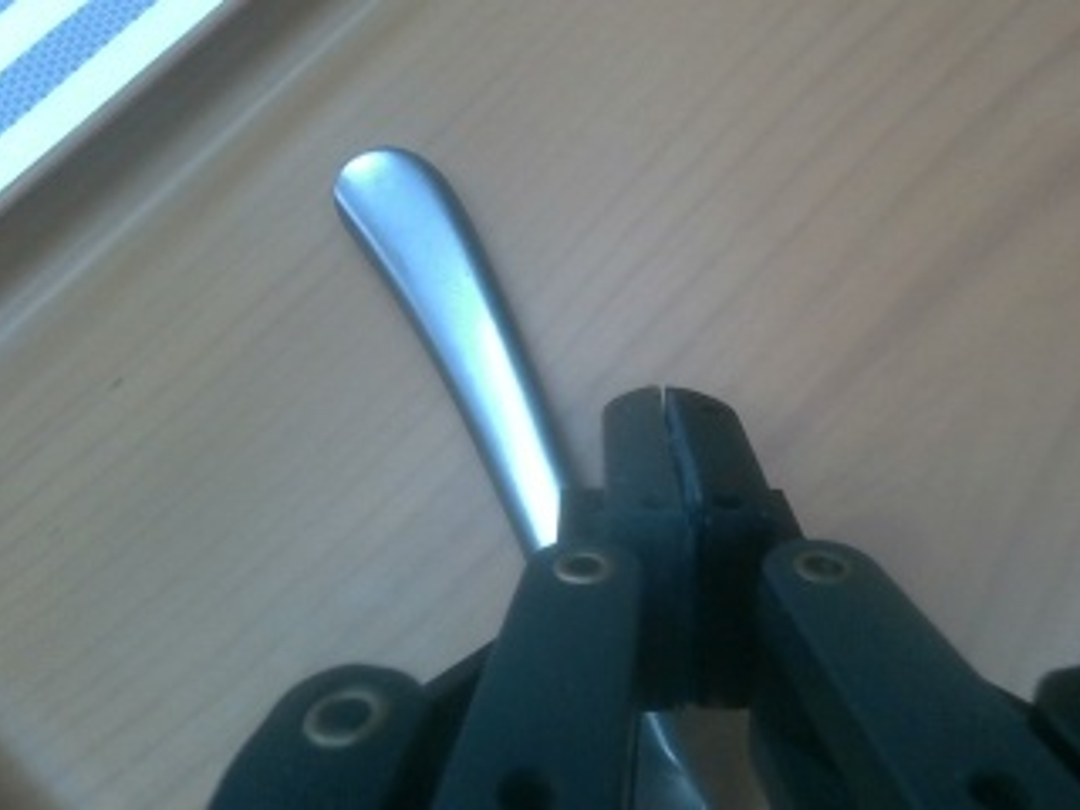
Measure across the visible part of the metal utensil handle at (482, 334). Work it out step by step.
Real span ≈ 1.4 cm
Edge pixels: (436, 360), (510, 319)
Apparent span = √((510 - 436)² + (360 - 319)²) = 85 px
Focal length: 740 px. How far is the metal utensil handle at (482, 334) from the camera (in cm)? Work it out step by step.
Depth = focal length × real span / apparent span = 740 × 1.4 / 85 = 12.2 cm
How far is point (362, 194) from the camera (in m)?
0.126
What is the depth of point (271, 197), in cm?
12.8
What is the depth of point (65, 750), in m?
0.105
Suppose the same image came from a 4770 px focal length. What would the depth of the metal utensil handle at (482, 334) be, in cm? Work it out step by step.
Depth = focal length × real span / apparent span = 4770 × 1.4 / 85 = 78.6 cm
